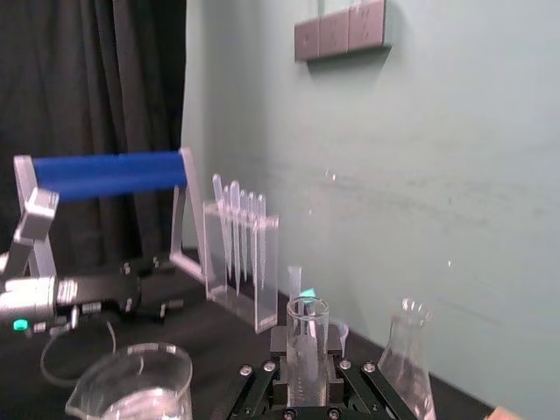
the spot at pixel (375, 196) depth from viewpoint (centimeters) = 81
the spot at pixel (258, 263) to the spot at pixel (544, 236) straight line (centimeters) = 48
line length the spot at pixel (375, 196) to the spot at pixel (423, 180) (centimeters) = 13
